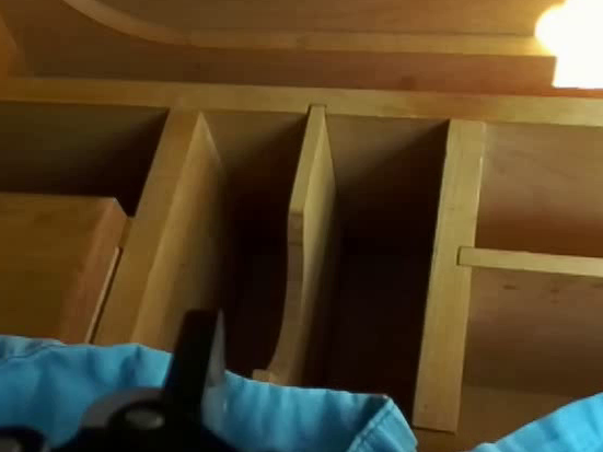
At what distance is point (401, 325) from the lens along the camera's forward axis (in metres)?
0.48

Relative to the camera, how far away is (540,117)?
38.8 centimetres

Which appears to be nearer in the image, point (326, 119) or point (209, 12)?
point (326, 119)

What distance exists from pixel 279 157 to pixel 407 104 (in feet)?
0.26

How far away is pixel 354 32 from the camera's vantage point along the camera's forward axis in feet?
1.88

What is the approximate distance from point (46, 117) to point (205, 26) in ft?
0.59

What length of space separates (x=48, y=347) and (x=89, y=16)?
40.0 cm

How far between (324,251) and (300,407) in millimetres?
195

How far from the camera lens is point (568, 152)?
0.40m

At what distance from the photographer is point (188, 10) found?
58.2 centimetres

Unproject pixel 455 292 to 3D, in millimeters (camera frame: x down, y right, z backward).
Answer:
(29, 66, -343)

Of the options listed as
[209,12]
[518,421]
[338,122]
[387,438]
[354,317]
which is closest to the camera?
[387,438]

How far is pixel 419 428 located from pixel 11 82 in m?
0.30

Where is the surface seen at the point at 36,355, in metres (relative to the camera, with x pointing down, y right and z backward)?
(0.040, -0.082, -0.247)

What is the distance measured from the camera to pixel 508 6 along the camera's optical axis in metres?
0.53

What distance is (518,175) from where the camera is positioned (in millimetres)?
420

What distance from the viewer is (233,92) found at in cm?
42.2

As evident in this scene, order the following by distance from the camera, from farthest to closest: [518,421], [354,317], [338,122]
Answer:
[354,317] > [518,421] > [338,122]

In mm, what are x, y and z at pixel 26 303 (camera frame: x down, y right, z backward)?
(32, -114, -331)

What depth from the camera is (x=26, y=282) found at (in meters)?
0.34

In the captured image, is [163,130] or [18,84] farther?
[18,84]

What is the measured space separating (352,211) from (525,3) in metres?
0.19

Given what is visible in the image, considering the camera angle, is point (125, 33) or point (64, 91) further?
point (125, 33)
